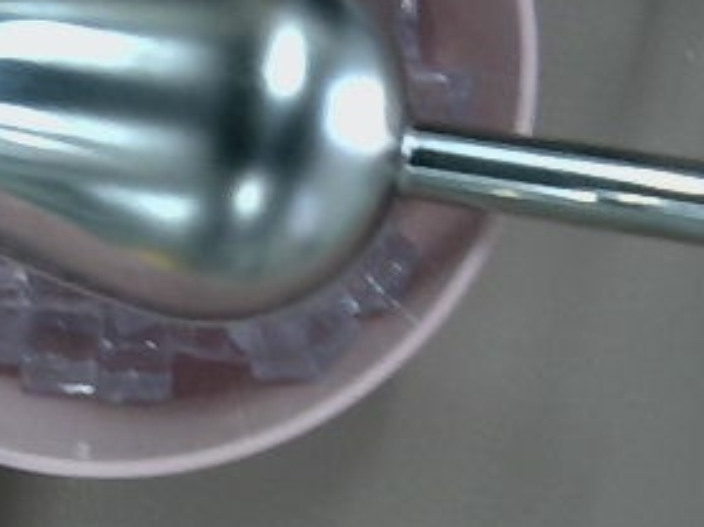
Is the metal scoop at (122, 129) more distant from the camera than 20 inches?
No
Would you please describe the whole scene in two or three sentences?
A shiny metal utensil with a rounded head and a thin handle is held over a pink round container. Inside the container are many translucent, pale purple cube-shaped pieces. The container rests on a plain grey-brown surface.
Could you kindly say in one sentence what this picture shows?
The picture shows a close-up of a shiny metal scoop-like utensil over a pink container of translucent cubes on a grey-brown surface.
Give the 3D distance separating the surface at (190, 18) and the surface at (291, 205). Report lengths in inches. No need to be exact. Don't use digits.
Two inches
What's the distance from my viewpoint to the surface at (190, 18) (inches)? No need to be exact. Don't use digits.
Ten inches
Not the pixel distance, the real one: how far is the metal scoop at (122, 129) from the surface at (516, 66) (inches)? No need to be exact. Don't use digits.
Four inches
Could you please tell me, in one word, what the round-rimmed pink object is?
Bowl
